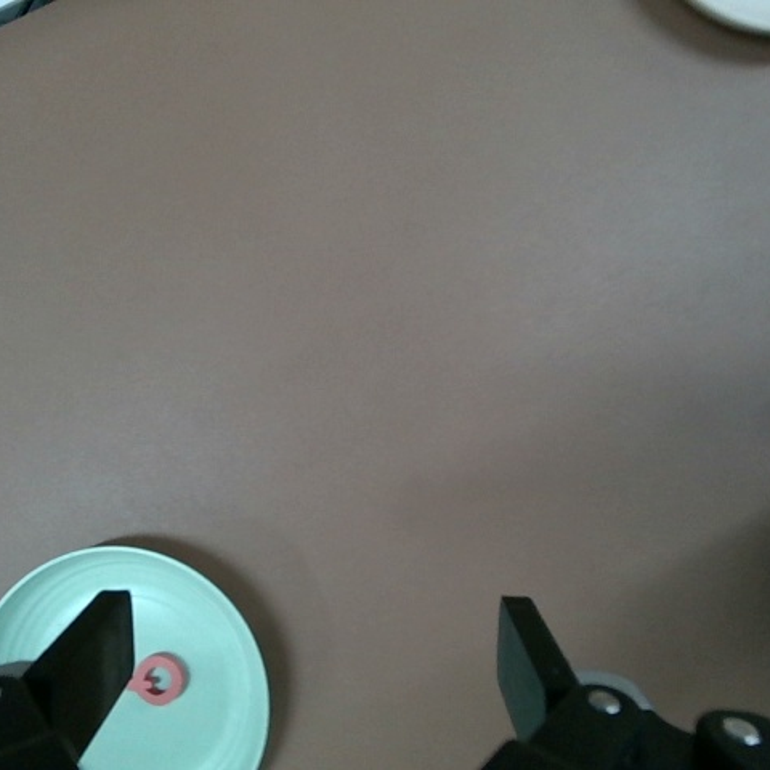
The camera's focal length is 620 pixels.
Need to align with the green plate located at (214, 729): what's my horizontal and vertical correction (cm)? 8.4 centimeters to the left and 18.1 centimeters down.
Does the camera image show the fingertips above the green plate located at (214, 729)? Yes.
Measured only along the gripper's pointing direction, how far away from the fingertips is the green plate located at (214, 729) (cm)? Roughly 22.8 centimeters.
